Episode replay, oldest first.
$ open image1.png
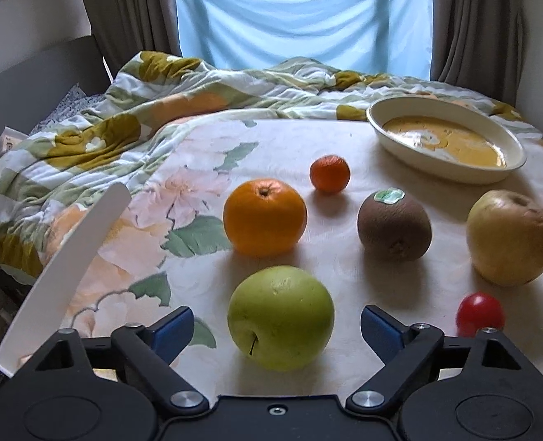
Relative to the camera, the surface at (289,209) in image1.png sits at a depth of 20cm.
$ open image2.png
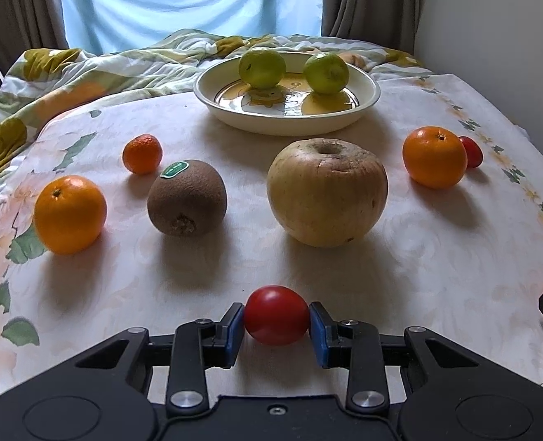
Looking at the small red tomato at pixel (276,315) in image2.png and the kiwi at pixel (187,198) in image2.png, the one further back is the kiwi.
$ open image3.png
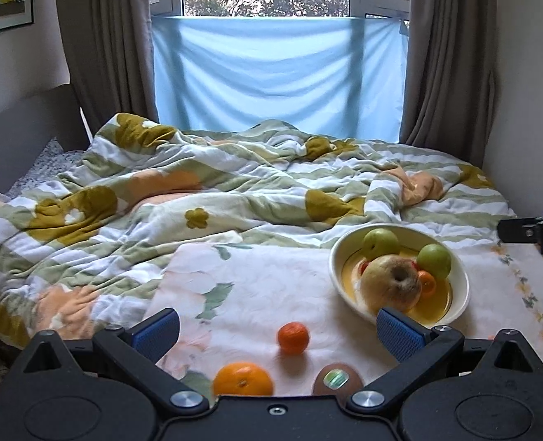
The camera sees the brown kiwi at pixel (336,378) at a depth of 25cm.
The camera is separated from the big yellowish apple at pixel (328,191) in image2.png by 15cm.
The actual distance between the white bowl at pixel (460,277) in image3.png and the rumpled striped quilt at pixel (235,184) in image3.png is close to 73cm.
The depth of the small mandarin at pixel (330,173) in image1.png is 25cm.
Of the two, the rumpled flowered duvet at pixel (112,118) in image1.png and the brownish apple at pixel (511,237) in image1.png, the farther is the rumpled flowered duvet.
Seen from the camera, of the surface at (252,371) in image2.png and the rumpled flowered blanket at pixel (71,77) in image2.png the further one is the rumpled flowered blanket at pixel (71,77) in image2.png.
